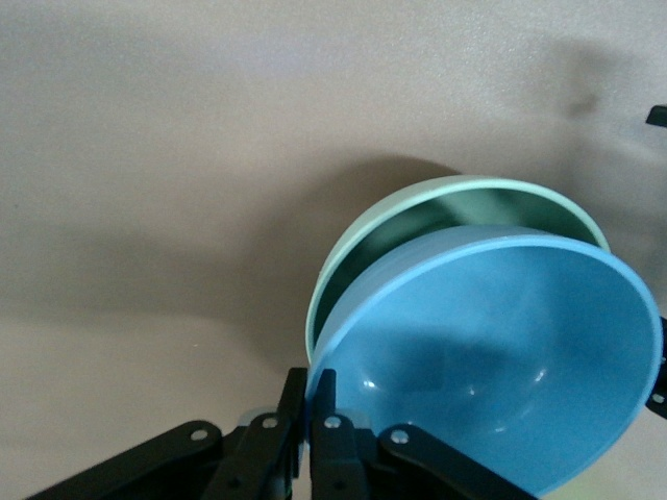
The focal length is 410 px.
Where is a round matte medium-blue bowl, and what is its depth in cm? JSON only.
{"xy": [511, 341], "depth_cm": 19.0}
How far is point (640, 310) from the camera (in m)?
0.139
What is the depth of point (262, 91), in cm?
17.3
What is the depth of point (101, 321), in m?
0.216
